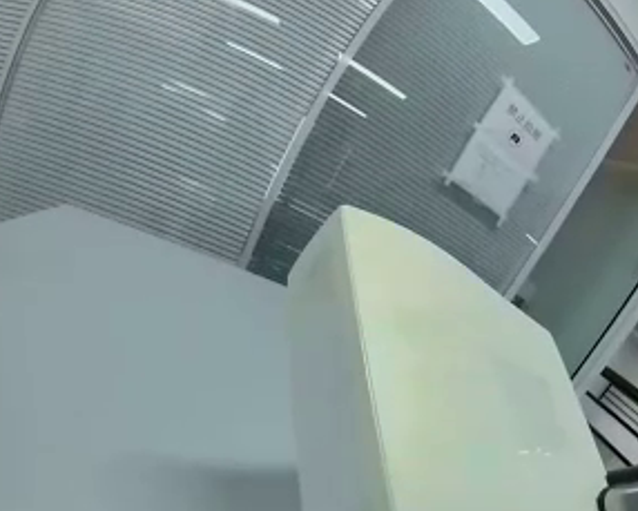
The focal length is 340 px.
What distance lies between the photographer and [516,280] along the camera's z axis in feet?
4.582

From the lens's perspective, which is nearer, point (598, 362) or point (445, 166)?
point (445, 166)

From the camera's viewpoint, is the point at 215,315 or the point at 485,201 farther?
the point at 485,201

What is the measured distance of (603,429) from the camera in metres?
1.488

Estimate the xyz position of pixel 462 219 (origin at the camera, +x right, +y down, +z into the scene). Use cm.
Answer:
(56.3, -16.9, 132.0)

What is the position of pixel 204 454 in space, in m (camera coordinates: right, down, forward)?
(-0.108, 0.159, 0.261)

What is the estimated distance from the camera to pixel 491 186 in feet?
4.245

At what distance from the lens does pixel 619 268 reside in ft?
5.060

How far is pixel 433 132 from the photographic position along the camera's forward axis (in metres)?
1.245

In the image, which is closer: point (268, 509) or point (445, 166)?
point (268, 509)

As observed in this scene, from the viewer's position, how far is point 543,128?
4.112 feet

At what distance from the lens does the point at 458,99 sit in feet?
4.006

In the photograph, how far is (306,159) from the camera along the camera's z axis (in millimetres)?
1240

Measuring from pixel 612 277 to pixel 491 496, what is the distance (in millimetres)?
2207

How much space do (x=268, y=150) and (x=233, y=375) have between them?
3.157 feet

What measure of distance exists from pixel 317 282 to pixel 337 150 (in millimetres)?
1163

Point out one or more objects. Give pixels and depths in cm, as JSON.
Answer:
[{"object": "board", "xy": [431, 402], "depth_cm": 10.3}]

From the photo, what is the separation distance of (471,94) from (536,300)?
108.6 cm
